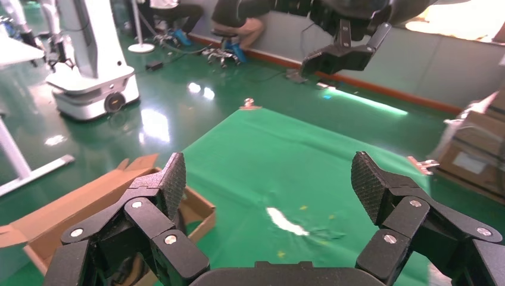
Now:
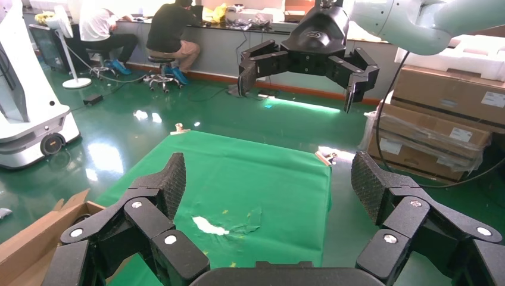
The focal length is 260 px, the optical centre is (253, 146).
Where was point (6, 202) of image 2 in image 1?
[70, 150]
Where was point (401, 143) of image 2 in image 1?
[486, 161]
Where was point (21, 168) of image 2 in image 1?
[86, 121]
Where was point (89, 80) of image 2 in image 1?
[152, 47]
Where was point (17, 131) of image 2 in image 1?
[87, 86]
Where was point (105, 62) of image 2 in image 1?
[169, 31]
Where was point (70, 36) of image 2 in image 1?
[142, 1]
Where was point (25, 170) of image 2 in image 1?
[89, 123]
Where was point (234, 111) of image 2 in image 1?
[290, 96]
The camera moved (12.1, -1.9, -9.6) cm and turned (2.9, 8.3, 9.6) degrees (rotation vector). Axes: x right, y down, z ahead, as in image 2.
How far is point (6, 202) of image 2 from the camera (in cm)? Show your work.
In image 1: (70, 150)
Lens distortion: small
With the camera's turn undone = (70, 150) rotated by (-2.9, -8.3, -9.6) degrees = (11, 202)
Shift in x = 11 - 6 = 5 px, too small to triangulate
Depth: about 172.4 cm
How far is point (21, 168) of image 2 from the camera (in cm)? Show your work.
In image 1: (86, 121)
Lens distortion: small
With the camera's turn undone = (86, 121) rotated by (-2.9, -8.3, -9.6) degrees = (26, 167)
Shift in x = 26 - 21 = 5 px, too small to triangulate
Depth: about 202.9 cm
